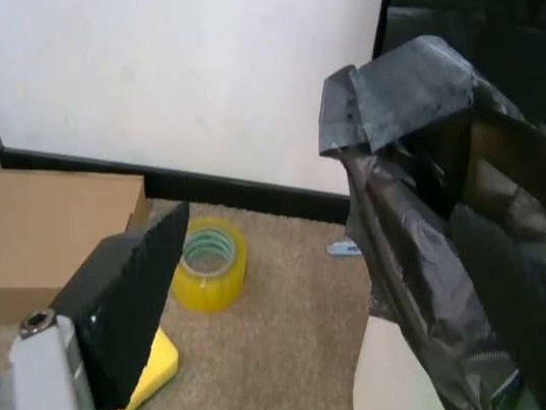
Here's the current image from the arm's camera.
Q1. depth from camera for the point at (45,108)
A1. 586 mm

Q2. The point at (468,234) or the point at (58,198), which one's closer?
A2. the point at (468,234)

Q3. Taking depth into account, what's the distance between the point at (57,285) and the point at (45,108)?
A3. 271 mm

